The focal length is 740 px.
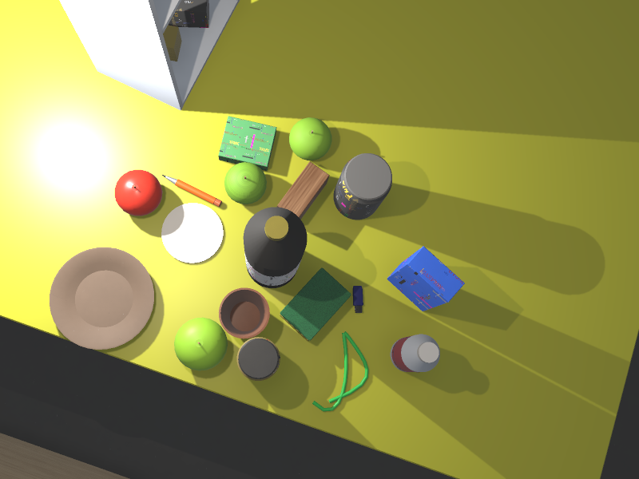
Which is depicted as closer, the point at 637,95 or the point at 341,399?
the point at 341,399

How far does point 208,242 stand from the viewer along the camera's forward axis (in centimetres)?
124.0

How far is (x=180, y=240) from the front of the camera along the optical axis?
1237 millimetres

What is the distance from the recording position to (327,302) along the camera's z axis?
120.5cm

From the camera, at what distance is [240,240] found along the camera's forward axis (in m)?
1.249

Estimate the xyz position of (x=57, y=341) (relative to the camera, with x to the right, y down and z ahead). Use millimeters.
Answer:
(-742, 288, 2091)

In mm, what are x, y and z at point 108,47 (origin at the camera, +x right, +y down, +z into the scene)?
(-324, -294, 1134)

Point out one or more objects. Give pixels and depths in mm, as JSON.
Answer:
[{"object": "bottle", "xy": [274, 246], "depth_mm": 969}, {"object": "coaster", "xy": [192, 233], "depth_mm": 1240}, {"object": "plate", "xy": [101, 298], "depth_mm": 1210}, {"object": "jar", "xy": [363, 186], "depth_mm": 1132}]

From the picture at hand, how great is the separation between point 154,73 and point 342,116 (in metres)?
0.336

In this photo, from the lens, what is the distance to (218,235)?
124.3 cm

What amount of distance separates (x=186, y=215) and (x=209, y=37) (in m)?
0.319

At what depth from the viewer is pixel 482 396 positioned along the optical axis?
1.236 meters

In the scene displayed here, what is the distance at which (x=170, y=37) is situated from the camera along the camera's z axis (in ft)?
4.054

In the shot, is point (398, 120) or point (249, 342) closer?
point (249, 342)

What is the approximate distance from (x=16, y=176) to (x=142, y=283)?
281mm

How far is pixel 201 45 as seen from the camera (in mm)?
1294

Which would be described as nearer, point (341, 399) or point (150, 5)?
point (150, 5)

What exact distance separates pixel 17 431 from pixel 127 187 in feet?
3.877
